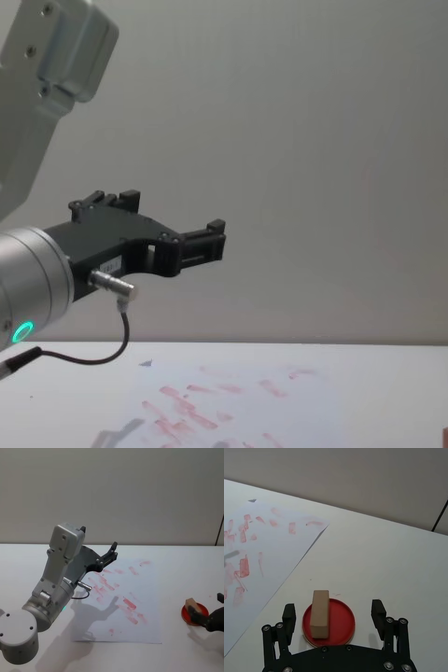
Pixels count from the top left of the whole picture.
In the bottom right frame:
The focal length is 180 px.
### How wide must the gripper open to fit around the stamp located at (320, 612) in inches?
0.8 inches

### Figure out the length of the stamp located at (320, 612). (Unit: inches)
2.2 inches

